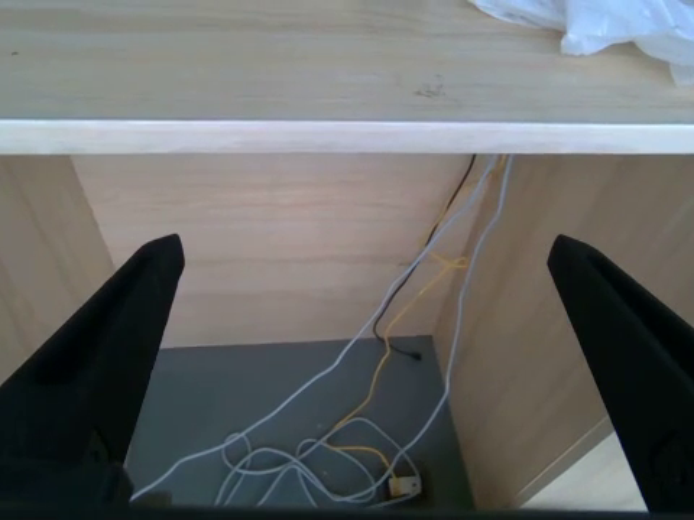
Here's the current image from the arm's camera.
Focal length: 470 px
camera-to-counter at pixel (162, 72) distance - 10 inches
camera-to-point at (164, 192) distance - 32 inches
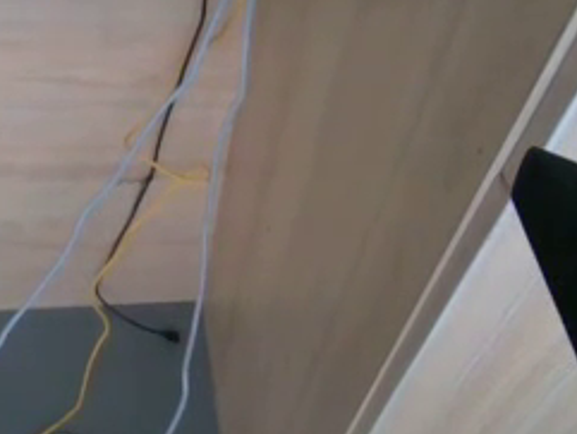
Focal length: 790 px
camera-to-point at (73, 145) distance - 37 inches
camera-to-point at (125, 291) distance - 46 inches
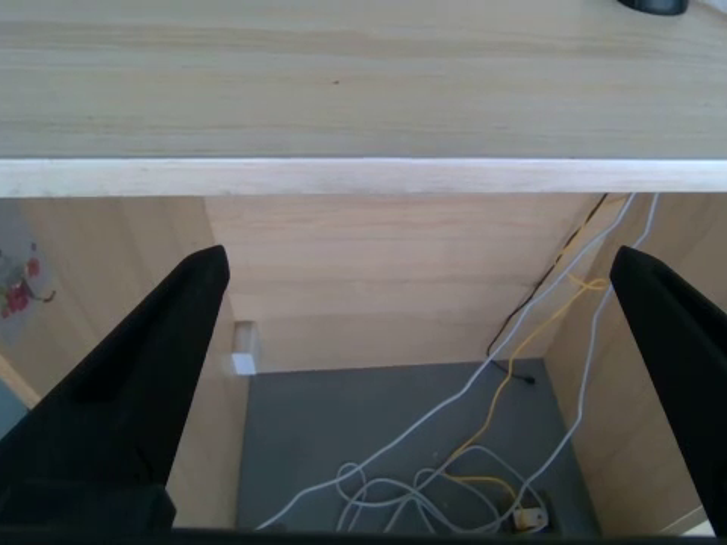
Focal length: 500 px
camera-to-worktop at pixel (356, 91) distance - 10 inches
camera-to-point at (267, 324) distance - 41 inches
